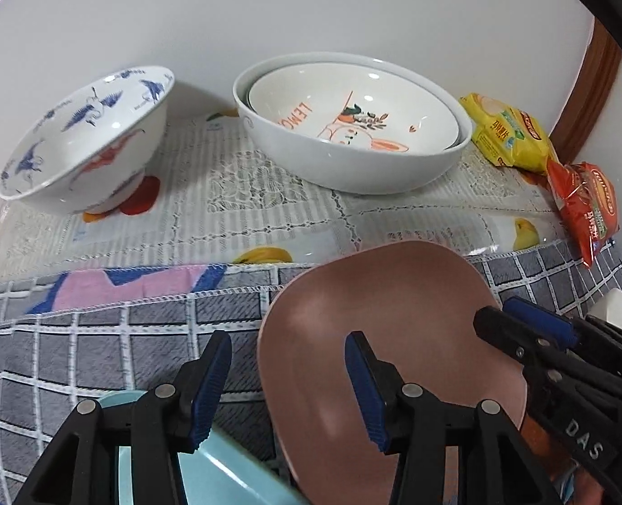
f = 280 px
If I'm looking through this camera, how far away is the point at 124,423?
I'd say 5.6 cm.
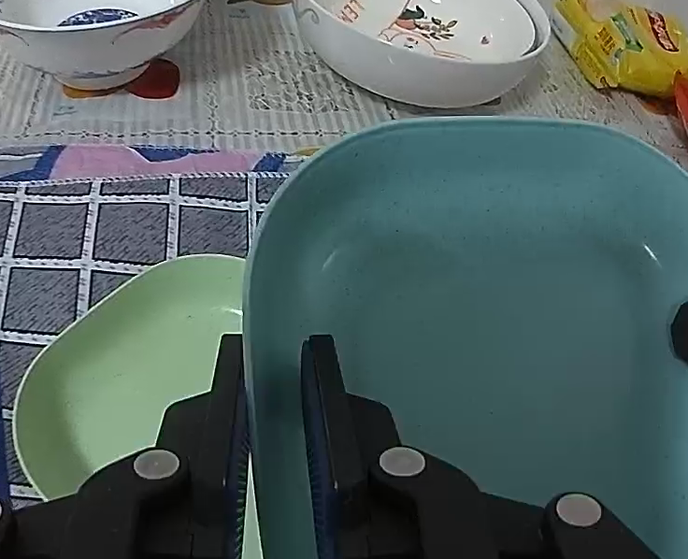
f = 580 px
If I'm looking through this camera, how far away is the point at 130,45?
I'd say 29.4 cm.
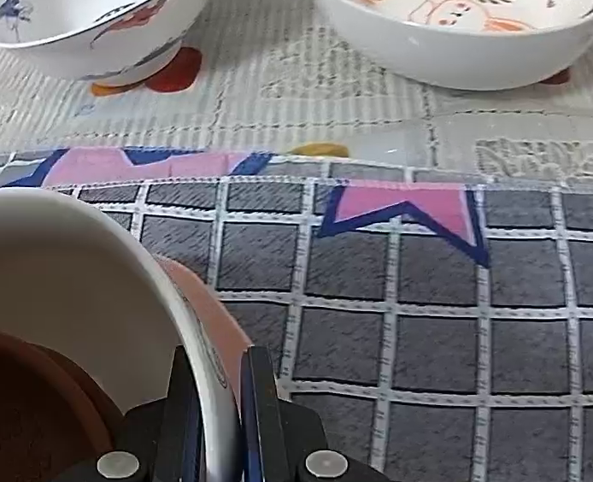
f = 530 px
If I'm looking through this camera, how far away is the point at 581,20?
I'd say 21.5 cm.
